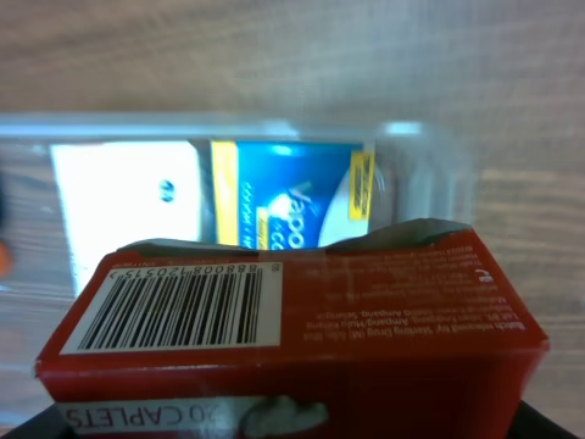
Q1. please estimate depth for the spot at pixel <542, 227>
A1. 8.7 inches.

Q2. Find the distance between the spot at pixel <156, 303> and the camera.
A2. 2.5 inches.

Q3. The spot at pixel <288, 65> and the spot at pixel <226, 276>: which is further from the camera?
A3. The spot at pixel <288, 65>.

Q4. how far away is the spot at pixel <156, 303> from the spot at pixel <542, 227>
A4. 8.9 inches.

